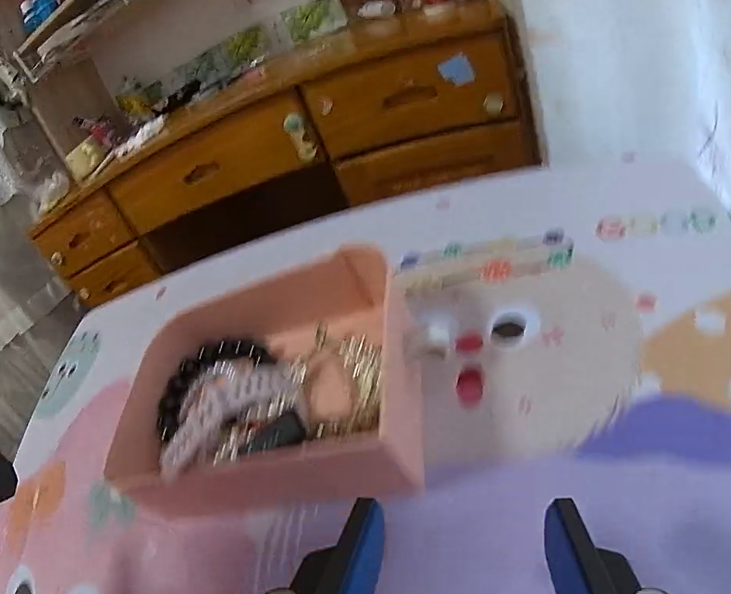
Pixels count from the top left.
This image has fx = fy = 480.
The image puts pixel (412, 474) at a depth of 7 inches.
When pixel (459, 504) and pixel (479, 147) are compared by distance to the camera, the closer is pixel (459, 504).
Pixel (164, 69) is at a depth of 49 inches.
Straight-line distance, pixel (582, 571) to pixel (164, 69): 61 inches.
Pixel (510, 359) has a depth from the camera of 9 inches.
From the viewpoint of this photo, pixel (596, 462) is 7 inches away.
